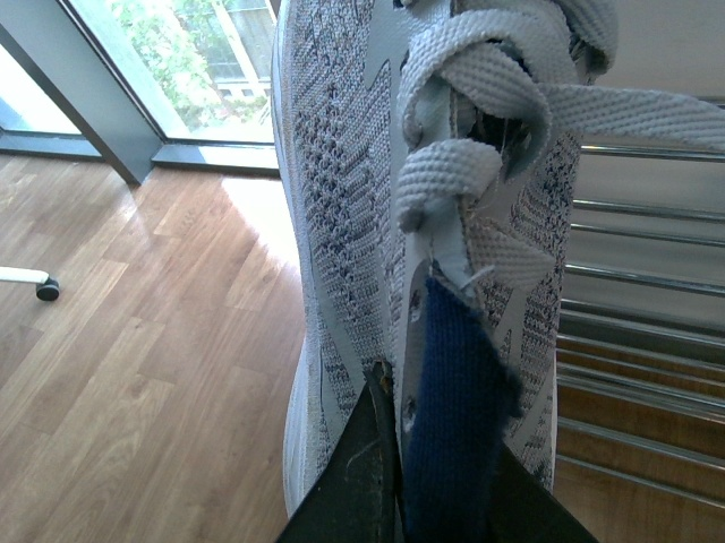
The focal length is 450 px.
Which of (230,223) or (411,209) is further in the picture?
(230,223)

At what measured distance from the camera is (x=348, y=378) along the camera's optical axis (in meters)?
0.111

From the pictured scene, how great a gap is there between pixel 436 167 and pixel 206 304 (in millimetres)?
1021

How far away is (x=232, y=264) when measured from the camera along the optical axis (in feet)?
3.550

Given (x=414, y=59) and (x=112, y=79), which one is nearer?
(x=414, y=59)

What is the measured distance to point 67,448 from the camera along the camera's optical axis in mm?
852

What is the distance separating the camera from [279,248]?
1090 mm

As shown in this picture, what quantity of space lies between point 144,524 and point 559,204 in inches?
33.84

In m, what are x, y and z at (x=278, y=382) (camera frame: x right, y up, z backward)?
(-0.160, -0.199, -0.858)

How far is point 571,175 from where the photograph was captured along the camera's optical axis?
98 mm

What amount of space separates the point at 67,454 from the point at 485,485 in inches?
39.98

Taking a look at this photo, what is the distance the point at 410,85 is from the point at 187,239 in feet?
3.919

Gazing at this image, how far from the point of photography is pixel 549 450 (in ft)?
0.395

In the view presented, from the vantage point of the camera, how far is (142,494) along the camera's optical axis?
0.766 meters

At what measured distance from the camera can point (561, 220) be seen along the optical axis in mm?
101

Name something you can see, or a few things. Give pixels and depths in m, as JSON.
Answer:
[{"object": "small castor wheel", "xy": [45, 290], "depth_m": 1.124}]

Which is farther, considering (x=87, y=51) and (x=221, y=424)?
(x=87, y=51)

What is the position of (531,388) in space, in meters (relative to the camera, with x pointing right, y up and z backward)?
(0.043, -0.028, -0.113)
